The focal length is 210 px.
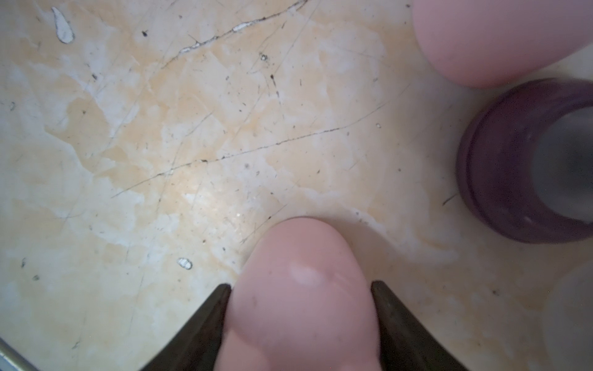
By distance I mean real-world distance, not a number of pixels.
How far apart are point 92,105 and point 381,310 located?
0.163m

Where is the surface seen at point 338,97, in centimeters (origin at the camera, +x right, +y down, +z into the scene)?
(2.0, -3.9, 10.2)

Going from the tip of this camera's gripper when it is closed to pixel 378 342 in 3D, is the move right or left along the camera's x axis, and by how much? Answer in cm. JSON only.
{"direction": "right", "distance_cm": 2.9}

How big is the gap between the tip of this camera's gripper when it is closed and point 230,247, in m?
0.044

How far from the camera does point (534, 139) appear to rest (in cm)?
8.1

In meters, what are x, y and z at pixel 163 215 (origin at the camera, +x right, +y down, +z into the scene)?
(-0.072, 0.016, 0.110)

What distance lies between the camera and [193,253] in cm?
11.1

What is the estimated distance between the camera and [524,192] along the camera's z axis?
0.083 m

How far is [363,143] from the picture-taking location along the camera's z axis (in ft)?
0.338

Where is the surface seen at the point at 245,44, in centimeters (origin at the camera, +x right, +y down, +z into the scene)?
(-2.6, -6.2, 10.0)

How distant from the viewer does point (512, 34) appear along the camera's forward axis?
7.0 centimetres

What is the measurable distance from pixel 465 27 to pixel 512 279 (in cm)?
11.5

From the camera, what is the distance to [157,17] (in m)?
0.101

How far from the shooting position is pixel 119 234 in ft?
0.366

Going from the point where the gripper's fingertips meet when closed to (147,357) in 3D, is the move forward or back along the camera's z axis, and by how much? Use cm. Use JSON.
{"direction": "forward", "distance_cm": 2.2}

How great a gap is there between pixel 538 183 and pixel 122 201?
0.622ft

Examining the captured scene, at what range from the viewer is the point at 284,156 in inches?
4.13

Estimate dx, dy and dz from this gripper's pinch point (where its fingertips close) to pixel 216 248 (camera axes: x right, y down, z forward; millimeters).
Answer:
(-44, -18, 15)

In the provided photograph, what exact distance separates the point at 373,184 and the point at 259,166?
0.058m

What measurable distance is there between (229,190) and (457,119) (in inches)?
4.64

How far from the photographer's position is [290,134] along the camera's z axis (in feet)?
0.341

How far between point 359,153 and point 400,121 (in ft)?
0.079
